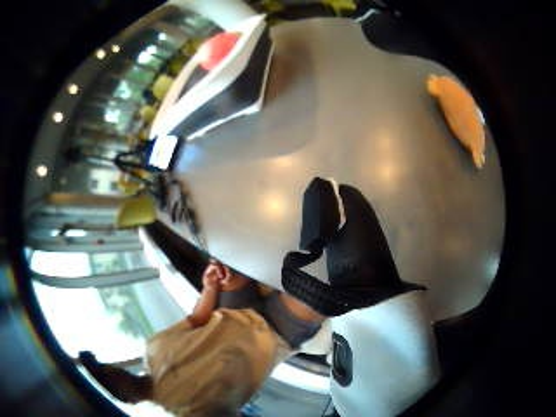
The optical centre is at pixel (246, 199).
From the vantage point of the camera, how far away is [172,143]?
342 millimetres

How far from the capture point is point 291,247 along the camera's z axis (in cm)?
14.3

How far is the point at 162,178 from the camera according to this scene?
409 mm

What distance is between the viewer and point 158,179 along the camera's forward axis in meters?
0.409

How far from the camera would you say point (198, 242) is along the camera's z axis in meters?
0.254
